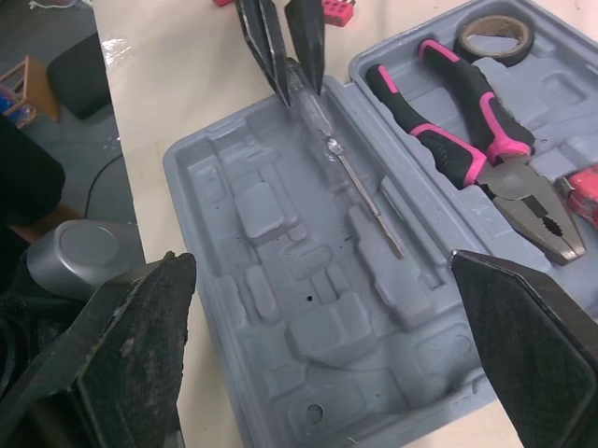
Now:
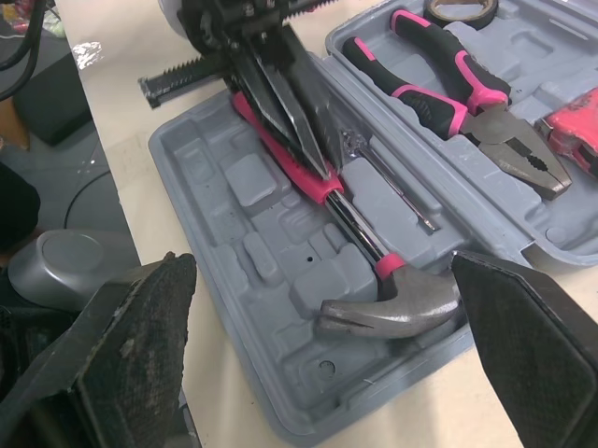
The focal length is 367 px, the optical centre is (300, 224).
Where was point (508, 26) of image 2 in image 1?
[541, 66]
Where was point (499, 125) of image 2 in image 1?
[517, 180]
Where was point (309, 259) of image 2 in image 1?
[309, 298]
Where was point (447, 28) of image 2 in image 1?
[475, 64]
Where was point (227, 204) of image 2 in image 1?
[235, 229]
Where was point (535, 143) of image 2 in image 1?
[553, 204]
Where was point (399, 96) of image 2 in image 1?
[417, 135]
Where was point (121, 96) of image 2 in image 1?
[143, 101]
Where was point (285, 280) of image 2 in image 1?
[283, 319]
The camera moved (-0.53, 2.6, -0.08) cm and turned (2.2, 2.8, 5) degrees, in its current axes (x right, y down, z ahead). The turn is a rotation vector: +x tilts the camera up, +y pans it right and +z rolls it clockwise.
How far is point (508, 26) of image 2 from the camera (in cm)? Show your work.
Same point in image 1: (541, 66)
Lens distortion: small
Corrected for the turn = (541, 66) rotated by (-2.2, -2.8, -5) degrees = (499, 68)
Shift in y = 68 − 26 = 42 px
Pixels from centre = 68 − 224 = -156 px
Depth = (focal length × move down − pixels from centre × move ahead) / shift = (367 × 2.6 − (-156) × (-0.08)) / 42 = (954.2 − 12.48) / 42 = 941.72 / 42 = 22.4 cm
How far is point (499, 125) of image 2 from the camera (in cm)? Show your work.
Same point in image 1: (517, 180)
Lens distortion: small
Corrected for the turn = (517, 180) rotated by (-2.2, -2.8, -5) degrees = (489, 178)
Shift in y = 178 − 125 = 53 px
Pixels from centre = 178 − 224 = -46 px
Depth = (focal length × move down − pixels from centre × move ahead) / shift = (367 × 2.6 − (-46) × (-0.08)) / 53 = (954.2 − 3.68) / 53 = 950.52 / 53 = 17.9 cm
